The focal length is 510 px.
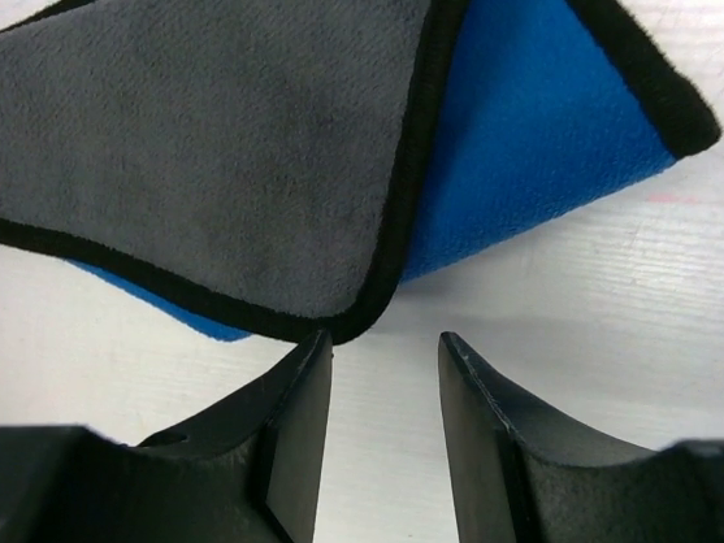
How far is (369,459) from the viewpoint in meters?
0.21

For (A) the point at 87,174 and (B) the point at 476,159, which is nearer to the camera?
(B) the point at 476,159

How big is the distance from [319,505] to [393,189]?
153 millimetres

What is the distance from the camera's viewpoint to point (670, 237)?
0.15 meters

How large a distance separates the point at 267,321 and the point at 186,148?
2.40 inches

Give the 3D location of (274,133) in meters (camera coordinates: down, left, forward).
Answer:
(-0.041, 0.025, 0.153)

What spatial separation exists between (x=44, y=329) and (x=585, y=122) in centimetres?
24.1

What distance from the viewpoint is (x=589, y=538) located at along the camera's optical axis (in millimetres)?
46

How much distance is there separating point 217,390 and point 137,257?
0.07 metres

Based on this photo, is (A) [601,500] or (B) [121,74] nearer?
(A) [601,500]

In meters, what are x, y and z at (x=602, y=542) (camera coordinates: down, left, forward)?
(0.024, -0.021, 0.043)

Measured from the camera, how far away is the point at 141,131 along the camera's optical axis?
0.17m

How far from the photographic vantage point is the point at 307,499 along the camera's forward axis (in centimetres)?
10.6

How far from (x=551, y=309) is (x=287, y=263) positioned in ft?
0.29

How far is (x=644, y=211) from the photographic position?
152 mm

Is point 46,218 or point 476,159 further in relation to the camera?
point 46,218

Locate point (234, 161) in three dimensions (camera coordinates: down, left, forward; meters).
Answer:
(-0.034, 0.039, 0.160)

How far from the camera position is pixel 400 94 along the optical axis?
134 millimetres

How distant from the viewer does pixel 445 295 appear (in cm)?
17.9

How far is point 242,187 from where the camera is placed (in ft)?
0.53

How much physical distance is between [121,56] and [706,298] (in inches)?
7.84

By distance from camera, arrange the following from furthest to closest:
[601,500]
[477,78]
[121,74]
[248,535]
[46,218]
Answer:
[46,218]
[121,74]
[477,78]
[248,535]
[601,500]

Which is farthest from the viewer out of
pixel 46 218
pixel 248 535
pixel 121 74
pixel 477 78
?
pixel 46 218
